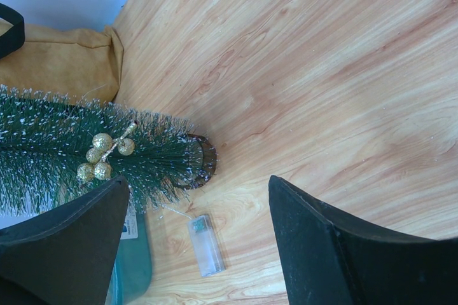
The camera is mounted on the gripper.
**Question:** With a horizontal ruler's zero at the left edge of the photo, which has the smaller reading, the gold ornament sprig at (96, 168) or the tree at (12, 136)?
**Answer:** the tree

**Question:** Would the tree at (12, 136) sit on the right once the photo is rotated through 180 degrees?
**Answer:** yes

